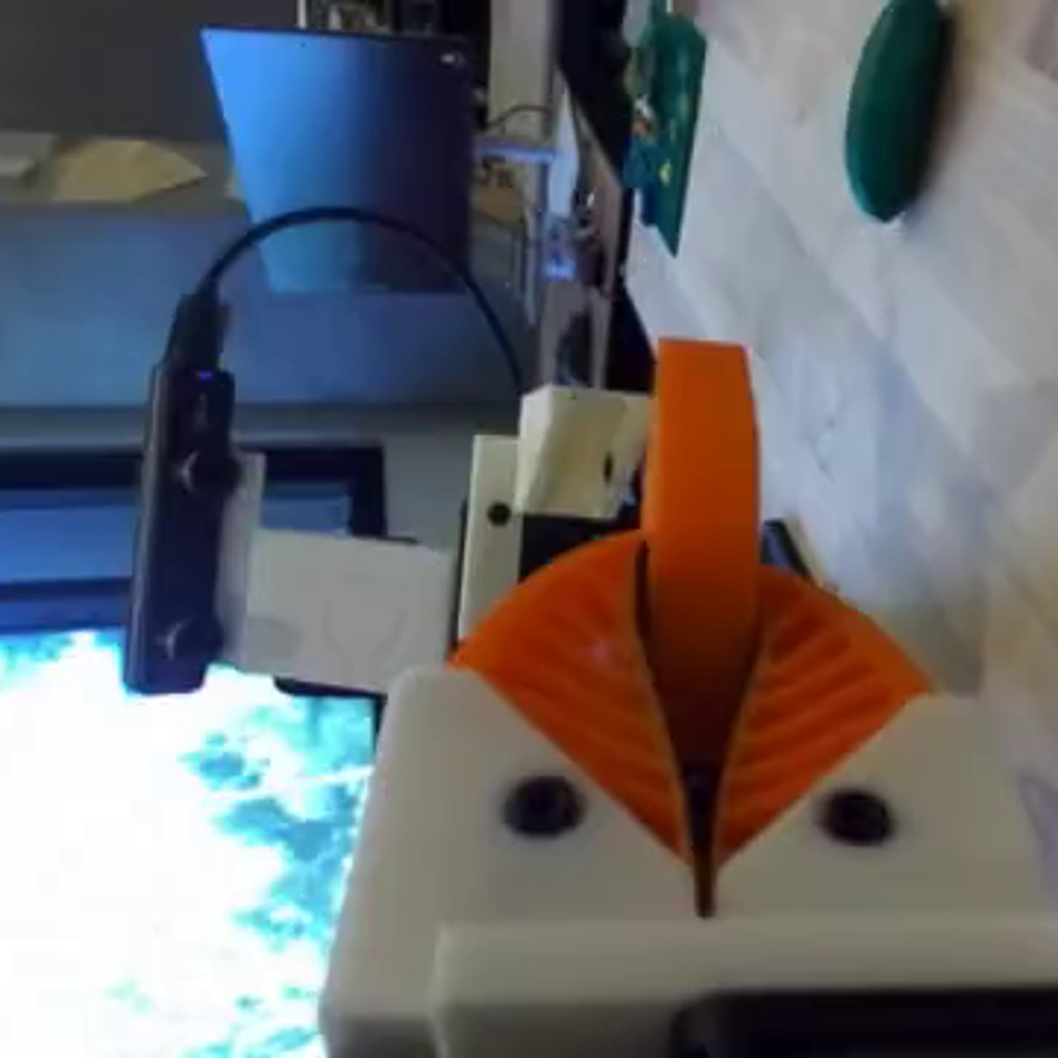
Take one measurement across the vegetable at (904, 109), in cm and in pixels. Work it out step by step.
Actual size ≈ 3.5 cm
Edges: (851, 98), (938, 117)
Size in the image = √((938 − 851)² + (117 − 98)²) = 89 px
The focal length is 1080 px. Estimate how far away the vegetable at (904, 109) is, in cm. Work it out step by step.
Depth = focal length × actual size ÷ size in the image = 1080 × 3.5 ÷ 89 = 42.5 cm
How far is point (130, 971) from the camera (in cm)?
222.4
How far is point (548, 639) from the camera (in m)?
0.166
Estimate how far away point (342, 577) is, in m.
0.408
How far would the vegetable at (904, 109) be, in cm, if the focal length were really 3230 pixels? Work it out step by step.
Depth = focal length × actual size ÷ size in the image = 3230 × 3.5 ÷ 89 = 127.0 cm
